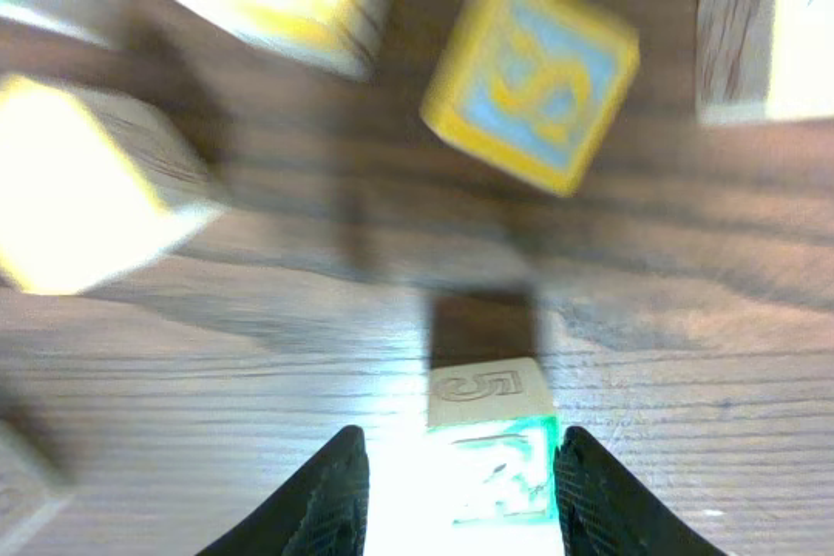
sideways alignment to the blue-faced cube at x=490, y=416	0.3 inches to the right.
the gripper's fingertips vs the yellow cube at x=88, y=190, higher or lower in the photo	Lower.
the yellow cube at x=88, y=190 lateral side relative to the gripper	Left.
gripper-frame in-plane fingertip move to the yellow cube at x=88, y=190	2.6 inches to the left, 1.8 inches up.
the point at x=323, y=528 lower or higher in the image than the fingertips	Lower.
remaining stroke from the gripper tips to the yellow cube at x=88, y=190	0.7 inches.
